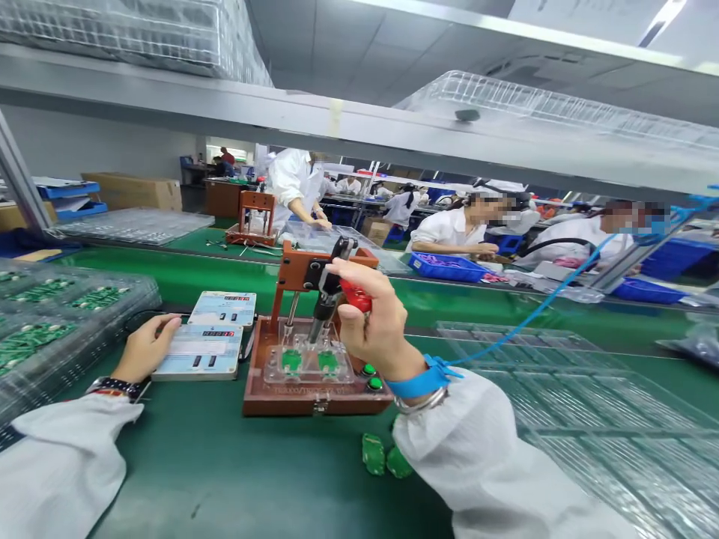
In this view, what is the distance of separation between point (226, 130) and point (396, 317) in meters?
0.527

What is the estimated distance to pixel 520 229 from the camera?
5.945 meters

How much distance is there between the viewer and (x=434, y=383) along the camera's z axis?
0.756 ft

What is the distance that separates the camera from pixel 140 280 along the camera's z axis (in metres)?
0.379

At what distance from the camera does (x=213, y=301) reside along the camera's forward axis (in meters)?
0.439

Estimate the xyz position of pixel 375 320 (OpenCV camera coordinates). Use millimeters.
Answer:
(10, 52, 186)

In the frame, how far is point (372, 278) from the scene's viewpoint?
181mm

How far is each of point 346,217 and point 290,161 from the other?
169.81 inches

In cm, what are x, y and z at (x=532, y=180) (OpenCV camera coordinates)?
(41.3, -29.2, 69.1)

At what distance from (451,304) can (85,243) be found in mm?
1799

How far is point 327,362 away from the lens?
34.0 centimetres

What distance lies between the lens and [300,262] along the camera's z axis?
28.2 centimetres

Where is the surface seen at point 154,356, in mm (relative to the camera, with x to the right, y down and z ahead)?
(-286, 164, 273)

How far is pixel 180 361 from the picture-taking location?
30.4 cm

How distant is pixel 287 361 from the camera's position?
318mm

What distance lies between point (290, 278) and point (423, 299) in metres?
1.418
